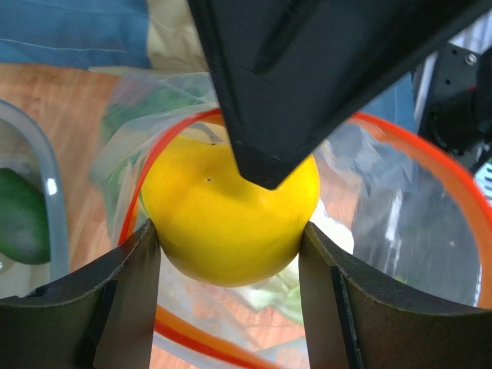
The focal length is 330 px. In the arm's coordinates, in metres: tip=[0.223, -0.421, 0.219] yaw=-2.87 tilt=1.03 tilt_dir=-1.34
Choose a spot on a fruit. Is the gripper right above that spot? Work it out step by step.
Fruit: at (210, 207)
Where the gripper would land: (233, 229)
Gap right in the picture ≈ -0.010 m
Gap up in the picture ≈ 0.007 m
Picture right, in the arm's axes = (cos(yaw), sin(yaw)) = (cos(-2.87), sin(-2.87)) = (-0.963, -0.268)
Picture up, in the arm's axes = (-sin(yaw), cos(yaw)) = (0.268, -0.963)
Move = gap right · picture right + gap up · picture up = -0.010 · (-0.963, -0.268) + 0.007 · (0.268, -0.963) = (0.012, -0.004) m
Target = tip + move = (0.223, -0.421) + (0.012, -0.004) = (0.235, -0.425) m
Distance to move = √(0.012² + (-0.004)²) = 0.013 m
Lined up (within 0.02 m)? 0.013 < 0.02, so yes
